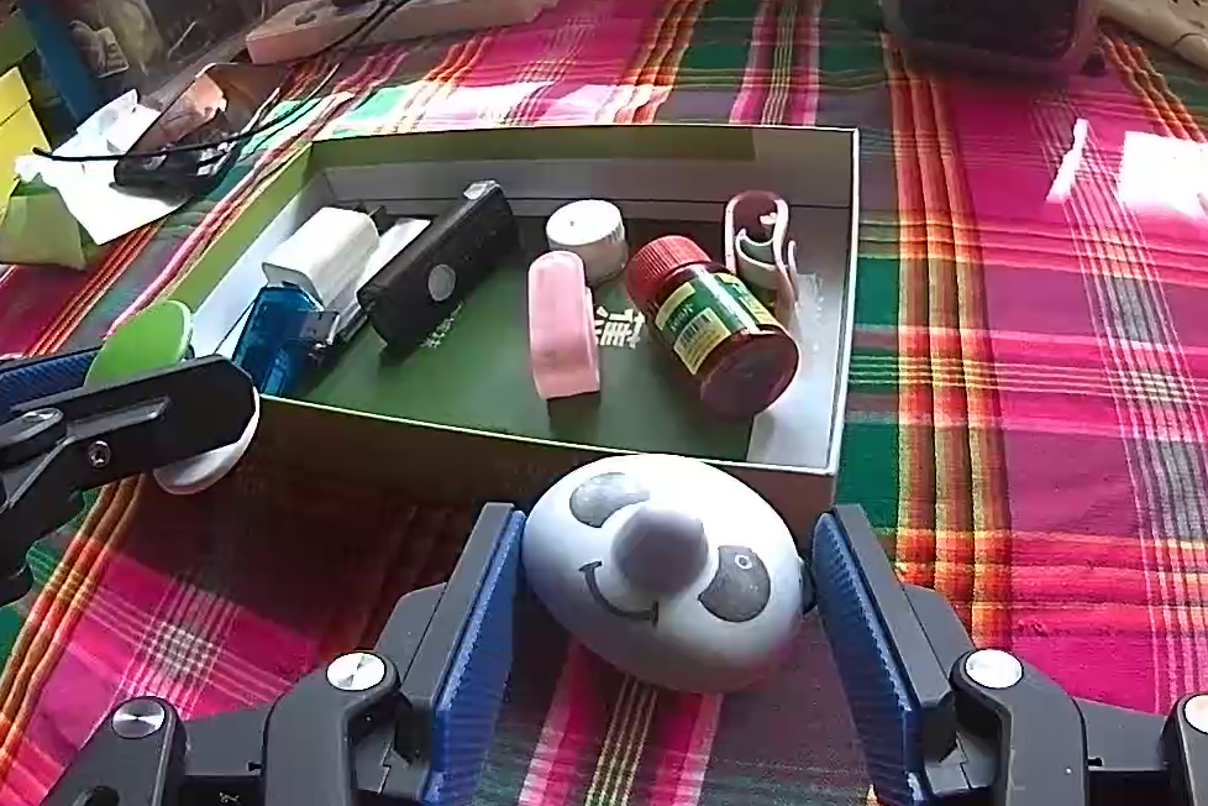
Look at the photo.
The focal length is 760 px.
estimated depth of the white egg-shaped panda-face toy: 4 in
